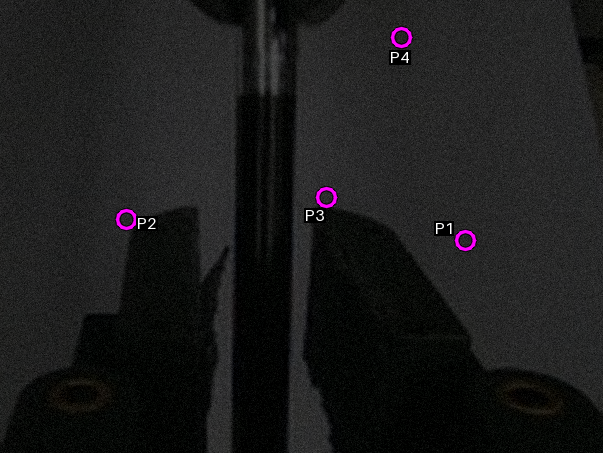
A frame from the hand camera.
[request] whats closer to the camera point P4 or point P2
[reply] Point P2 is closest.
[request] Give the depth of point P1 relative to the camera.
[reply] It's 8.3 inches away.
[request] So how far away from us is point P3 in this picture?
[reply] Somewhere near 8.3 inches.
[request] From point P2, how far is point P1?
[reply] Looks like 3.5 inches.
